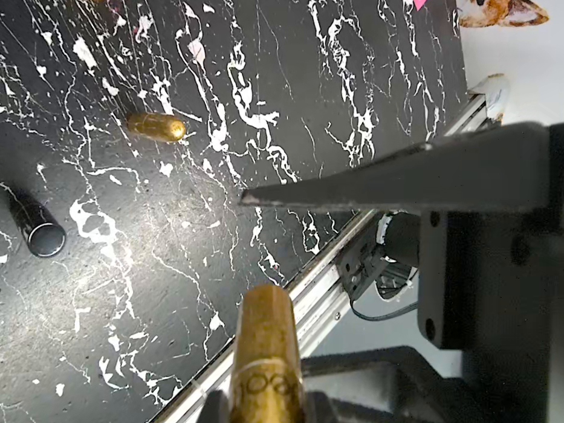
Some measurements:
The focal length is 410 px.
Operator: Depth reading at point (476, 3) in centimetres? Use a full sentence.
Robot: The distance from the camera to point (476, 3) is 60.1 centimeters.
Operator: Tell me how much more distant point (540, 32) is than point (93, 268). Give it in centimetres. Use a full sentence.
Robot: In this image, point (540, 32) is behind point (93, 268) by roughly 24.4 centimeters.
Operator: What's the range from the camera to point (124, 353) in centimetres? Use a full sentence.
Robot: Along the camera's viewing axis, point (124, 353) is 35.1 centimeters out.
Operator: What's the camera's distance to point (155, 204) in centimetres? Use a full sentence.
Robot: By my estimate, point (155, 204) is 34.2 centimeters from the camera.
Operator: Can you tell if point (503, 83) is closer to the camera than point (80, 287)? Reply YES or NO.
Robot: NO
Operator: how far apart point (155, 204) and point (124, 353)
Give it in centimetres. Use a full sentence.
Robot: The Euclidean distance from point (155, 204) to point (124, 353) measures 12.3 centimeters.
